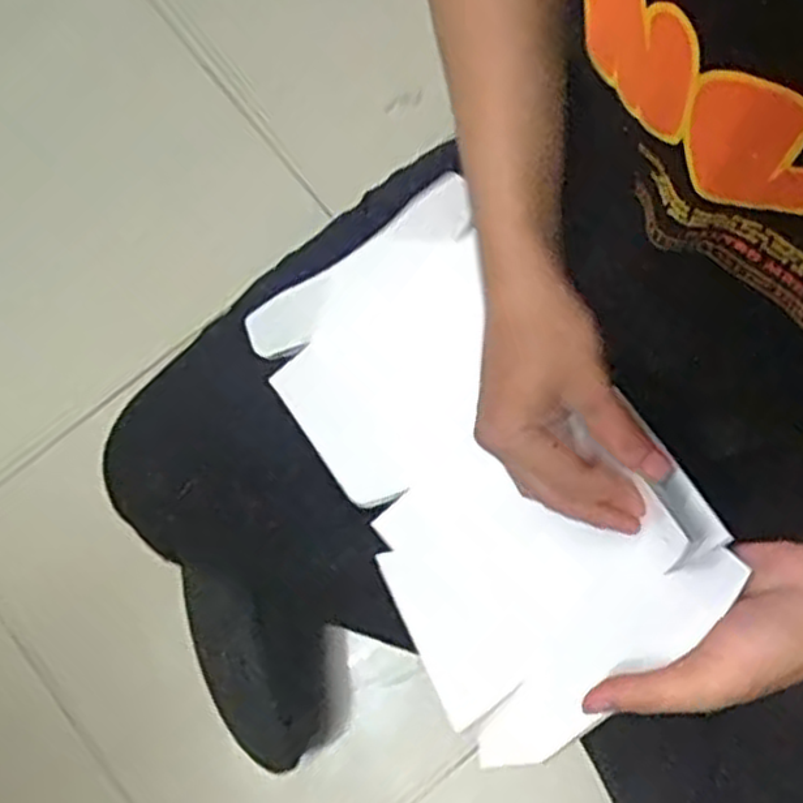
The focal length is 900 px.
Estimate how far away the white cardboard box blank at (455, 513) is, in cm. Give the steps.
Edges: (297, 283), (606, 718)
Actual size ≈ 29.9 cm
Size in the image = √((606 − 297)² + (718 − 283)²) = 534 px
Distance from the camera = focal length × actual size ÷ size in the image = 900 × 29.9 ÷ 534 = 50.4 cm
